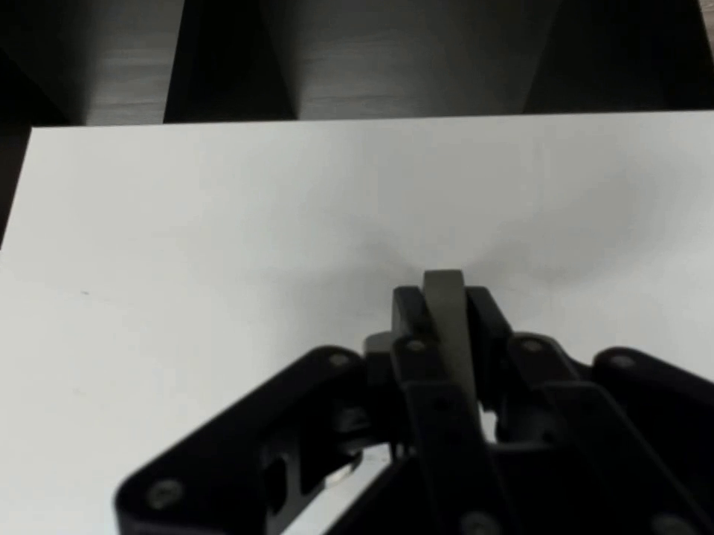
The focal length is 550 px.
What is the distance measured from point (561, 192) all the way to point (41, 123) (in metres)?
0.763

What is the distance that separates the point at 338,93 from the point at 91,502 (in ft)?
2.195

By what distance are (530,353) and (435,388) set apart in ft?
0.113

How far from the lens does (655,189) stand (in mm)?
216

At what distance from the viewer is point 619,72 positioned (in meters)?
0.443

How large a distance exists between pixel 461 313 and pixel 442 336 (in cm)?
1.1

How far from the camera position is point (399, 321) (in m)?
0.153

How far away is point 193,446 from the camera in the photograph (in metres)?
0.092

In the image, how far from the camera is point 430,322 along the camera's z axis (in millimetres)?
144

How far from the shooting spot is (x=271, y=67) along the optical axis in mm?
668

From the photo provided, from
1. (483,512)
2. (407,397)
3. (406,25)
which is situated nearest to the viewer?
(483,512)

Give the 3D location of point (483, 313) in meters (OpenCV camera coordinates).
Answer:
(0.035, 0.013, 0.150)

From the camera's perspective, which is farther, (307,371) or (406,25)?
(406,25)

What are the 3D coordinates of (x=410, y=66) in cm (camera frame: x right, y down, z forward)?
(7.0, -26.1, 71.0)

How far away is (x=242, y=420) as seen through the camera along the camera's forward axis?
0.099 meters

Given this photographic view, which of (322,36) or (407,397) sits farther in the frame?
(322,36)

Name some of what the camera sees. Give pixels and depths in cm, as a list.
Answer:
- bar handle [450, 320]: 15.4 cm

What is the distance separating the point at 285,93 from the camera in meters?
0.744
